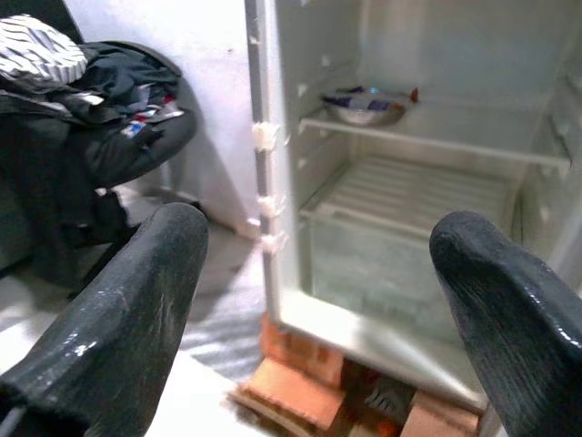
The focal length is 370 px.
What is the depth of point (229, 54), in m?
1.058
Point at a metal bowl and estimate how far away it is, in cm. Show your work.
Position in the image: (358, 117)
Opposite edges: (329, 114), (402, 115)
Apparent span = √((402 - 329)² + (115 - 114)²) = 73 px
Real span ≈ 11.5 cm
Distance from the camera = focal length × real span / apparent span = 370 × 11.5 / 73 = 58.3 cm
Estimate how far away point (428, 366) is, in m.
0.671
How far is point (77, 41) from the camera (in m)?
1.171
